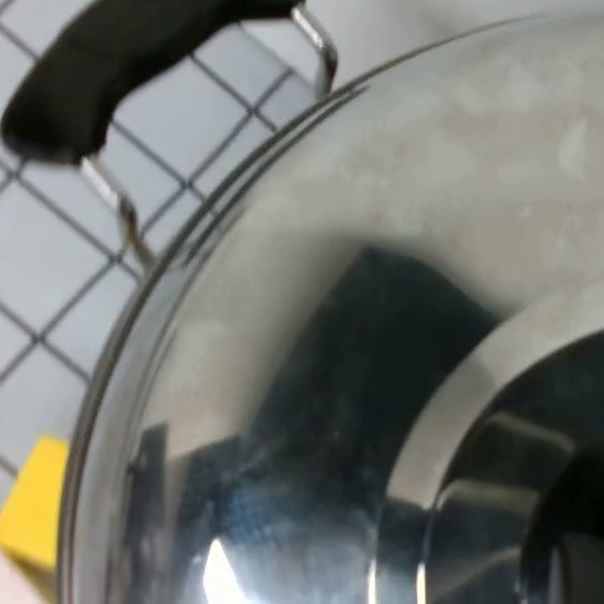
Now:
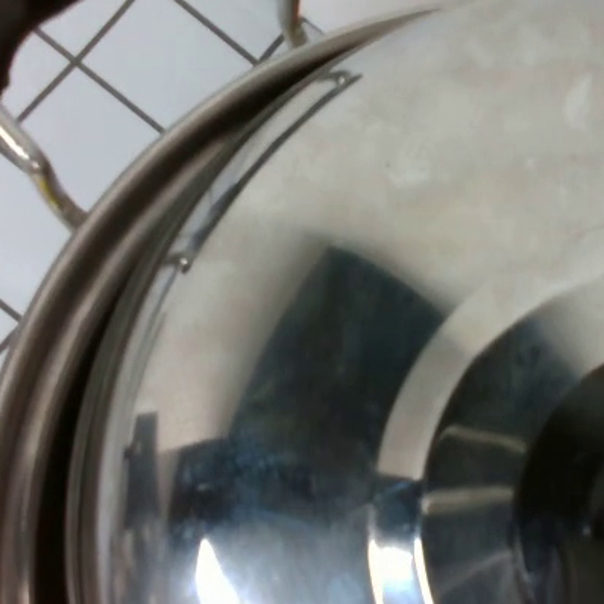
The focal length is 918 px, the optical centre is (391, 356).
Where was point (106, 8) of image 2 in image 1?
hidden
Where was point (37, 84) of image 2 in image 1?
hidden
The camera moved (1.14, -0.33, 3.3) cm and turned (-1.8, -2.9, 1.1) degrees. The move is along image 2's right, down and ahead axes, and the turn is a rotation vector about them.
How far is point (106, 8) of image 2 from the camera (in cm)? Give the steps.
Match in image 1: hidden, so can't triangulate
Estimated depth ≈ 33.0 cm
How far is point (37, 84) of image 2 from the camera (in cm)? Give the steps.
Match in image 1: hidden, so can't triangulate
Estimated depth ≈ 32.2 cm
